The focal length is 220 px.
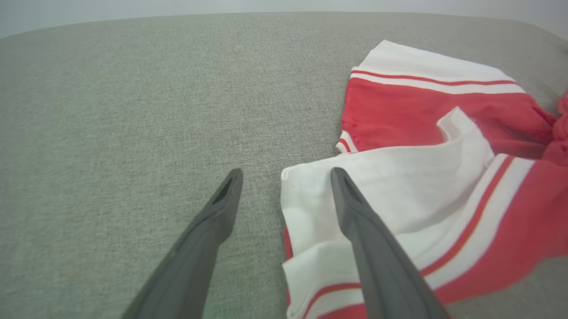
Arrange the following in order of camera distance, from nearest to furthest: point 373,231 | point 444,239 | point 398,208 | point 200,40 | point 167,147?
point 373,231
point 444,239
point 398,208
point 167,147
point 200,40

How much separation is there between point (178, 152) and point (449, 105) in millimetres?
210

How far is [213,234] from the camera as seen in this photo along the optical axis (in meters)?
0.077

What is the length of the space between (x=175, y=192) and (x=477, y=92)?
24.6 cm

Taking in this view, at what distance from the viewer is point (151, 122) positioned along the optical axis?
0.502 ft

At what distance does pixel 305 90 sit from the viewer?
18.3 centimetres

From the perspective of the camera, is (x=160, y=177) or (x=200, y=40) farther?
(x=200, y=40)

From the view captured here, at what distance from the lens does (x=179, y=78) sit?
0.598 ft

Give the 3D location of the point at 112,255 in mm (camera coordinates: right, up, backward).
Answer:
(-90, -46, -109)

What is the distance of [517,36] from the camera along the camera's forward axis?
0.324m

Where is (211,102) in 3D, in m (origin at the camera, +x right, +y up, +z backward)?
(-0.056, 0.051, -0.168)

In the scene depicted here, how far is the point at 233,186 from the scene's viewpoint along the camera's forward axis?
0.310ft

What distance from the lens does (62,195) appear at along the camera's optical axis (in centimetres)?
12.2

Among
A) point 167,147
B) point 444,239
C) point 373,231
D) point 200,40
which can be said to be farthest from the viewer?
point 200,40

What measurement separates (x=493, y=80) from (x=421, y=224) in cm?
17.3

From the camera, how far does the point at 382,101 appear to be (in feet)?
0.565

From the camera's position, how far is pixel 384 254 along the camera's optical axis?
0.064 m

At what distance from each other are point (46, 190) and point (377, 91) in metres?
0.241

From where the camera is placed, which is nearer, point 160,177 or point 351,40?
point 160,177

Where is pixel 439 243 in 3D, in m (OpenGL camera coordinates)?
(0.068, -0.033, -0.092)

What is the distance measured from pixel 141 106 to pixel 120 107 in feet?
0.052

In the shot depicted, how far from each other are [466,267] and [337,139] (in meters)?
0.102

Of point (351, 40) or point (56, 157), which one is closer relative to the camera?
point (56, 157)
